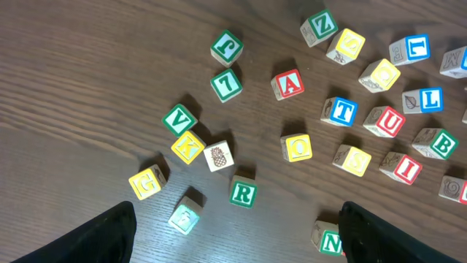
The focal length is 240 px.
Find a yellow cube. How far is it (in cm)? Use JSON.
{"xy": [188, 146], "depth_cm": 28.7}
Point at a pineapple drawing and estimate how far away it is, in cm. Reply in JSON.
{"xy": [217, 156], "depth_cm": 28.9}
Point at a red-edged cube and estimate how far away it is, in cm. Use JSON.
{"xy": [286, 82], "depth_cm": 29.1}
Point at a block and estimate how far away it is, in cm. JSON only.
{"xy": [347, 42], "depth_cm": 29.3}
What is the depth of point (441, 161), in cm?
33.5
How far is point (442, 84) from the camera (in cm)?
33.2
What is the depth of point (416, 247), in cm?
6.2
